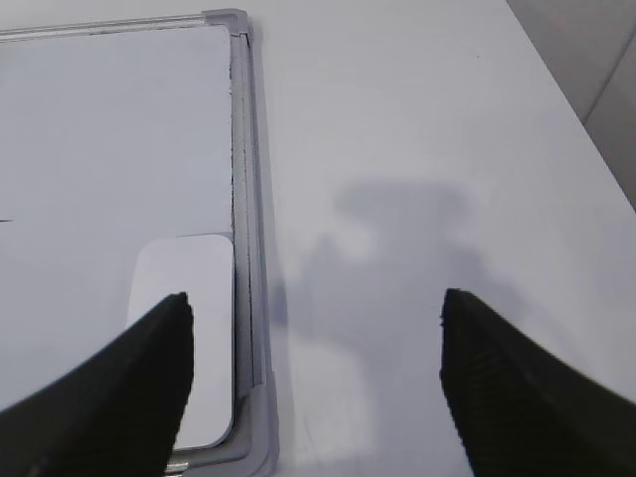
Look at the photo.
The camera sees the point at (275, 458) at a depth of 26.9 centimetres.
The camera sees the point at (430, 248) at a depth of 35.3 centimetres.
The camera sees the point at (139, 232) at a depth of 35.8 centimetres.
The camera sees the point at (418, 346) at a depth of 30.9 centimetres.
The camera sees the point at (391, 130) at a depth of 42.7 centimetres.
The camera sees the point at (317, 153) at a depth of 41.1 centimetres.
